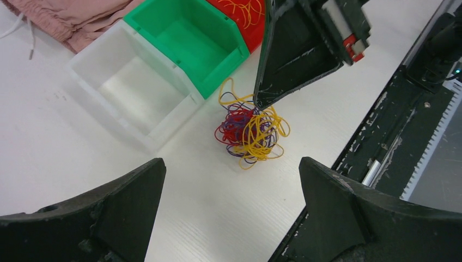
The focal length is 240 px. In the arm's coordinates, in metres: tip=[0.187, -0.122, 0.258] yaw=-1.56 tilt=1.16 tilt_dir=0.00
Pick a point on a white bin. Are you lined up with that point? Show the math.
White bin: at (145, 91)
Going straight down, the gripper lands at: (229, 185)
Gap right in the image ≈ -0.154 m
Gap up in the image ≈ 0.167 m
Image right, in the arm's axes = (cos(yaw), sin(yaw)) = (cos(-1.56), sin(-1.56)) = (0.011, -1.000)
Image up, in the arm's axes = (-sin(yaw), cos(yaw)) = (1.000, 0.011)
Move = gap right × image right + gap up × image up = -0.154 × (0.011, -1.000) + 0.167 × (1.000, 0.011) = (0.165, 0.156) m
New position = tip + move = (0.187, -0.122) + (0.165, 0.156) = (0.352, 0.034) m
Length of the move = √(0.165² + 0.156²) = 0.227 m
Lined up (within 0.02 m)? 0.227 ≥ 0.02, so no
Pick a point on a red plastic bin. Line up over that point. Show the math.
Red plastic bin: at (254, 28)
Going straight down, the gripper lands at: (229, 185)
Gap right in the image ≈ 0.043 m
Gap up in the image ≈ 0.268 m
Image right, in the arm's axes = (cos(yaw), sin(yaw)) = (cos(-1.56), sin(-1.56)) = (0.011, -1.000)
Image up, in the arm's axes = (-sin(yaw), cos(yaw)) = (1.000, 0.011)
Move = gap right × image right + gap up × image up = 0.043 × (0.011, -1.000) + 0.268 × (1.000, 0.011) = (0.268, -0.040) m
New position = tip + move = (0.187, -0.122) + (0.268, -0.040) = (0.455, -0.162) m
Length of the move = √(0.268² + (-0.040)²) = 0.271 m
Lined up before moving (within 0.02 m)? 0.271 ≥ 0.02, so no
